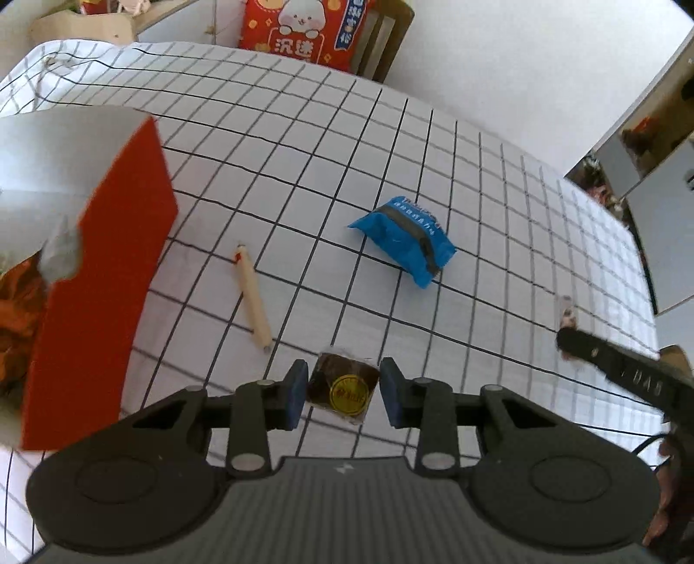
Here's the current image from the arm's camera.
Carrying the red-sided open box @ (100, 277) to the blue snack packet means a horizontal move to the right in the frame.
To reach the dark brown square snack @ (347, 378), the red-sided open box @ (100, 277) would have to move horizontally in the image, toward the right.
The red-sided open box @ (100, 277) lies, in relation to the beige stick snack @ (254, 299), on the left side of it in the image.
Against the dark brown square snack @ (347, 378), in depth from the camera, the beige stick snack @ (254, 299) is farther.
